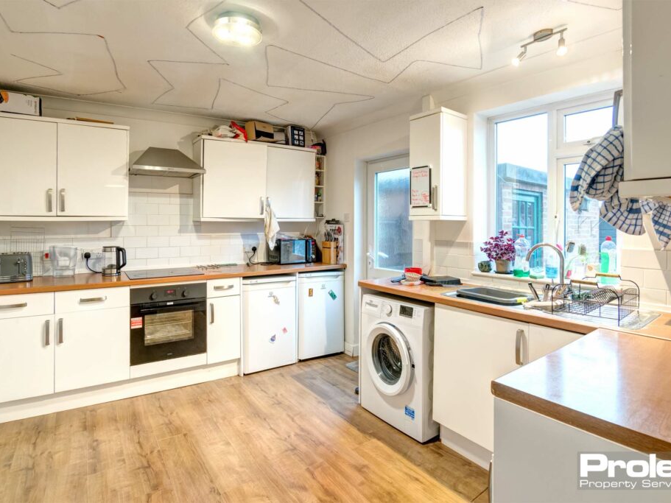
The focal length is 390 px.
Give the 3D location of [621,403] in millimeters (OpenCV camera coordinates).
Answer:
(663, 352, 906)

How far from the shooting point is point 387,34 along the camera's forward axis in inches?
81.9

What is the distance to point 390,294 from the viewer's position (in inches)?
108

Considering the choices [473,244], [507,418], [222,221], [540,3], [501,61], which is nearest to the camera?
[507,418]

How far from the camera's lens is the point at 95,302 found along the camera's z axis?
280cm

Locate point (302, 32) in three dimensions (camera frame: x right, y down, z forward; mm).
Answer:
(-174, -1151, 2072)

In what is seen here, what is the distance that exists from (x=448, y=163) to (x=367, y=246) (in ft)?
4.65

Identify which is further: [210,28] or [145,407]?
[145,407]

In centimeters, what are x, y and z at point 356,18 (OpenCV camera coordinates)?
(10, -114, 193)

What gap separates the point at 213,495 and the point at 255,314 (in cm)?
166

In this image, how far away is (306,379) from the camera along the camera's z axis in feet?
10.9

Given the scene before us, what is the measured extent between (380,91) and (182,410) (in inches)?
108

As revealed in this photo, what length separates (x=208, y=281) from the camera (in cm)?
321

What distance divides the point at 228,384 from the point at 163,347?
60cm

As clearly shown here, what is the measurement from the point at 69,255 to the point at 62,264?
82mm

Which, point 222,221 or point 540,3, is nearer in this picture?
point 540,3

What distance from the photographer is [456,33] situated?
2.05 m

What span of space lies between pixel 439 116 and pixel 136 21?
1.84 m

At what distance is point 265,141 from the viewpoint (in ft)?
12.5

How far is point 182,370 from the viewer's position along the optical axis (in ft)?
10.5

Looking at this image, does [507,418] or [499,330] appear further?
[499,330]

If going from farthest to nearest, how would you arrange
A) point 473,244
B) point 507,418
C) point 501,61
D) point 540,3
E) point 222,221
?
point 222,221, point 473,244, point 501,61, point 540,3, point 507,418

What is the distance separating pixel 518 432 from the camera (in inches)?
38.1
